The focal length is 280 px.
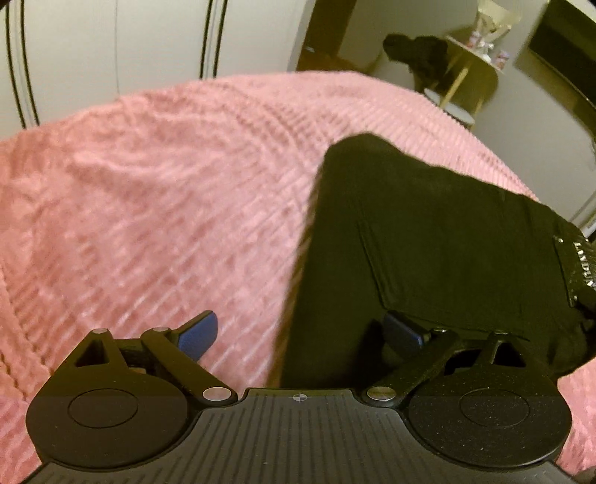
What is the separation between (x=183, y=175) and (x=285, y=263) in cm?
13.5

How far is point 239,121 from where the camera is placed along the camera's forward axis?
0.324 m

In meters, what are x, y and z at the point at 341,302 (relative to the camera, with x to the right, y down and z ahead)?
(0.025, 0.032, 0.164)

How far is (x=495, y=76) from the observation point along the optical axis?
1244mm

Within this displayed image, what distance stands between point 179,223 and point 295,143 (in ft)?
0.569

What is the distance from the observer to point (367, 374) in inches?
5.37

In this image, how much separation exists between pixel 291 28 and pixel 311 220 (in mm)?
1294

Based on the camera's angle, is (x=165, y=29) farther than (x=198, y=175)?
Yes

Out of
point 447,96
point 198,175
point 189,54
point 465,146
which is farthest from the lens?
point 447,96

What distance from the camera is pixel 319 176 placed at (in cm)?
29.7

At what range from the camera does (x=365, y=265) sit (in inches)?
7.22

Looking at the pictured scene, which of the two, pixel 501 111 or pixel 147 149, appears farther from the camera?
pixel 501 111

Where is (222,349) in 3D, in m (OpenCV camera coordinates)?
(-0.054, 0.070, 0.180)

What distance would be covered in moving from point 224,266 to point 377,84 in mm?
568

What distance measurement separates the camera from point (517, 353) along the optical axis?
0.070 metres

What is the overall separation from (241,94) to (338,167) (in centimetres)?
24.0

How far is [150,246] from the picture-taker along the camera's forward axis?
207 millimetres

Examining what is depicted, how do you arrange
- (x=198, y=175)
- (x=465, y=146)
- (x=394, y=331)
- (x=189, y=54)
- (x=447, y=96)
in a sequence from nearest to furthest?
(x=394, y=331) < (x=198, y=175) < (x=465, y=146) < (x=189, y=54) < (x=447, y=96)

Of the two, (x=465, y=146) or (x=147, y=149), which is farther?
(x=465, y=146)

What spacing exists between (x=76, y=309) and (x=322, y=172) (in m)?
0.277

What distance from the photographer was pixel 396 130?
0.416 meters

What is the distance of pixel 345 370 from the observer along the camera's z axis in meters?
0.138

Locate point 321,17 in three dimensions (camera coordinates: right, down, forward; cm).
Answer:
(21.4, -224.3, 199.7)
